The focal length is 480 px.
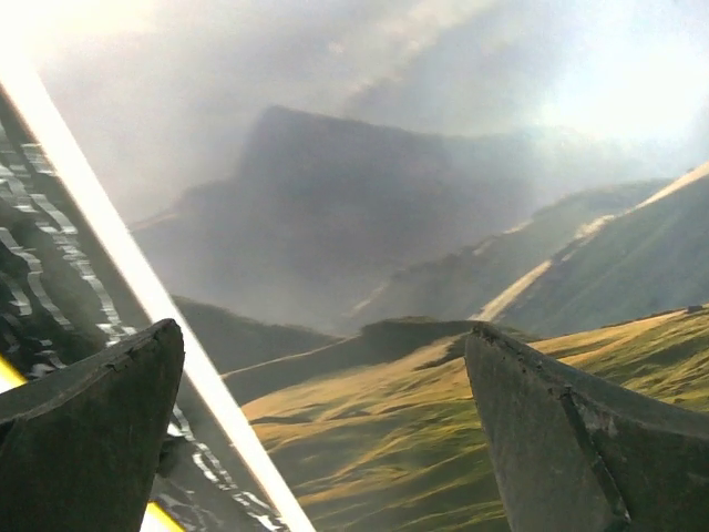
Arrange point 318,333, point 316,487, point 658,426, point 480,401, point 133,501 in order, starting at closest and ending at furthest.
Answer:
point 658,426
point 133,501
point 480,401
point 318,333
point 316,487

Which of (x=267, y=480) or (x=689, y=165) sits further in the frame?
(x=267, y=480)

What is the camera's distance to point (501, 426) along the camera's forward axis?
0.394 feet

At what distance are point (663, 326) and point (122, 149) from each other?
217mm

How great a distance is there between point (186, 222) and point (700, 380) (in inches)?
8.47

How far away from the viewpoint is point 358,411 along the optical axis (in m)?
0.23

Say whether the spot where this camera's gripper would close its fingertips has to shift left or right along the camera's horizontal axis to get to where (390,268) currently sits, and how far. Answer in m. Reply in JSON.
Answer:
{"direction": "right", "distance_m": 0.024}

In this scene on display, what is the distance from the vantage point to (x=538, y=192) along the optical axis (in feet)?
0.54

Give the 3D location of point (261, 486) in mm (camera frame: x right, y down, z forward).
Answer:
(-56, 132, 283)

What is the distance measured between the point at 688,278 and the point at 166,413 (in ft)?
0.58

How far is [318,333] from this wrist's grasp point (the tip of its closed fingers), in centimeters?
6.7

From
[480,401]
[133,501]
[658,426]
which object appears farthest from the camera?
[480,401]

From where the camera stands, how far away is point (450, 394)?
0.716 ft

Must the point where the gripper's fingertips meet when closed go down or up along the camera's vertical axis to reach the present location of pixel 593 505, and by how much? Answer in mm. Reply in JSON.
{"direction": "down", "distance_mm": 20}

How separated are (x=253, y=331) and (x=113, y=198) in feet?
0.28

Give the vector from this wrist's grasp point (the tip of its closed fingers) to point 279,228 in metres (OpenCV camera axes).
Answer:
(-0.020, -0.034, 0.042)

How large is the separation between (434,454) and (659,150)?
6.59 inches

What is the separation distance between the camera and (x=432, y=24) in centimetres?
14.4

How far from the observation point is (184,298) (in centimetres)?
21.9

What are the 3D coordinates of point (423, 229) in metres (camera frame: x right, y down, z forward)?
(0.026, -0.013, 0.180)

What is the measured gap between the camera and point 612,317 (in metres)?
0.18

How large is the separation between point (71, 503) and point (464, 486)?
0.699 feet

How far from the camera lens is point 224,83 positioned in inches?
6.41

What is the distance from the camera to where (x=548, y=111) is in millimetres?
152

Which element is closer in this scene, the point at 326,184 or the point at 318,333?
the point at 326,184

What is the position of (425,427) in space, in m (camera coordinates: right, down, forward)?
(0.034, 0.078, 0.232)

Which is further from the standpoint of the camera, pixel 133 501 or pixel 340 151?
pixel 340 151
